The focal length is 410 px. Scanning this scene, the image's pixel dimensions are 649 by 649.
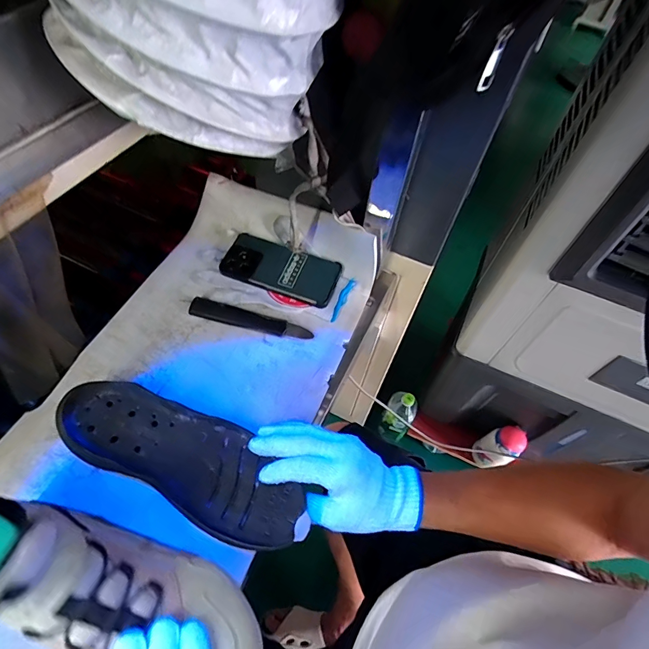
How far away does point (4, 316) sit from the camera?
1.303ft

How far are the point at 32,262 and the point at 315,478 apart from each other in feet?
1.140

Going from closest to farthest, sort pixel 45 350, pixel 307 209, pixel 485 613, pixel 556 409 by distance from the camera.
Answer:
1. pixel 485 613
2. pixel 45 350
3. pixel 307 209
4. pixel 556 409

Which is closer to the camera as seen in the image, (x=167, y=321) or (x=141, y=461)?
(x=141, y=461)

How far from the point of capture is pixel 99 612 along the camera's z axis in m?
0.288

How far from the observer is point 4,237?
1.187 ft

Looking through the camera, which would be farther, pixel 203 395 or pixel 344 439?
pixel 203 395

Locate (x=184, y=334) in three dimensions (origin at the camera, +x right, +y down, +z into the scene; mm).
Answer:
(-185, 13, 538)

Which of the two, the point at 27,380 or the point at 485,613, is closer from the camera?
the point at 485,613

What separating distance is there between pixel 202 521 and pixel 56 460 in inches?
6.96

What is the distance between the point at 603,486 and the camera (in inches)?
15.97

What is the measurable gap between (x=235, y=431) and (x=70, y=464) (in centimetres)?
17.5

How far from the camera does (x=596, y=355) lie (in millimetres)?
695

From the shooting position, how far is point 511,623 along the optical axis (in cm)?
31.9

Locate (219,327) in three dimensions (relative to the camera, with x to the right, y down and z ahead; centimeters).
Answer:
(-14.1, 0.4, 54.4)

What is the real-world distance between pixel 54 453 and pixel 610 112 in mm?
732

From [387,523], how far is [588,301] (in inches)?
17.97

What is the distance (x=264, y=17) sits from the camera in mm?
255

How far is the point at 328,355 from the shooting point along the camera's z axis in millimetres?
538

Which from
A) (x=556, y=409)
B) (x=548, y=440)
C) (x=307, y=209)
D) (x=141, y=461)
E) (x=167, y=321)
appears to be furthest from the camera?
(x=548, y=440)

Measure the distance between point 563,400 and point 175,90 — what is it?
2.784ft

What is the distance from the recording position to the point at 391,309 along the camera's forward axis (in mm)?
716

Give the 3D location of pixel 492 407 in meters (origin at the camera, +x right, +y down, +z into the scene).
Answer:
(0.412, 0.204, 0.997)
